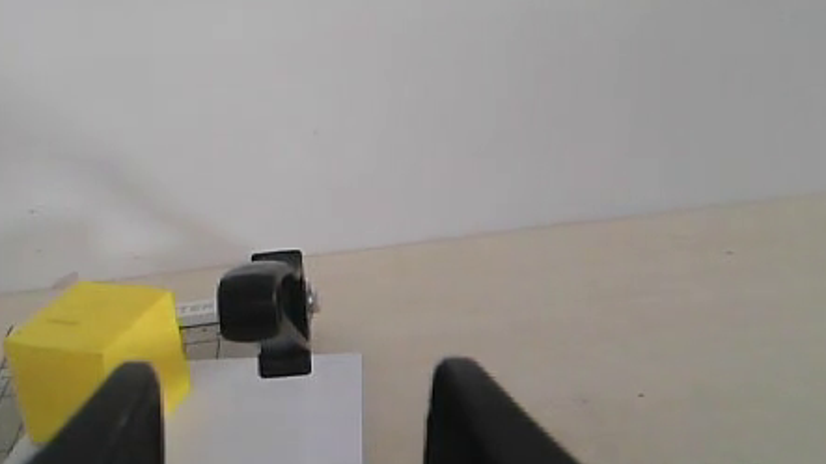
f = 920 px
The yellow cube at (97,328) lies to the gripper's left.
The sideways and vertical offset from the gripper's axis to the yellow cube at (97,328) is 0.093 meters left and 0.152 meters down.
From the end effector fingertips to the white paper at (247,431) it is 0.350 meters.
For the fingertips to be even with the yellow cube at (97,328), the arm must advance 0.292 meters.
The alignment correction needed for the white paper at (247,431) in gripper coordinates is 0.022 meters left and 0.205 meters down.
